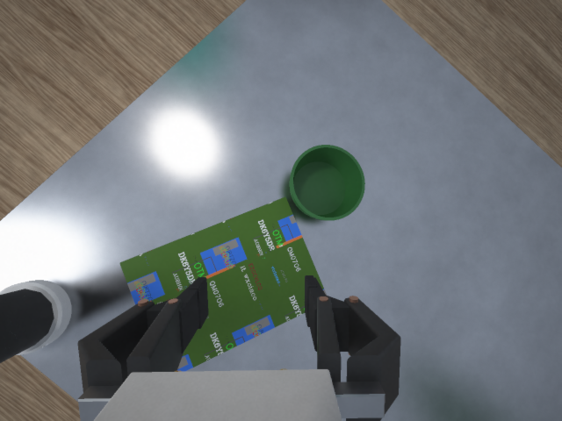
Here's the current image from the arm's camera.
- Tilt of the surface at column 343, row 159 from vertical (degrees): 8
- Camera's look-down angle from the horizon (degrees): 80
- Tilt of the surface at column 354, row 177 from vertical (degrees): 9
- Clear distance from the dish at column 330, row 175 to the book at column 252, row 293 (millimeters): 8
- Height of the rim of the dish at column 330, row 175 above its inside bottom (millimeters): 45
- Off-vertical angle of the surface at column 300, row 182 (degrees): 90
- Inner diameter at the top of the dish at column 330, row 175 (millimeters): 104
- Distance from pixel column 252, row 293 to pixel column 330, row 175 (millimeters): 221
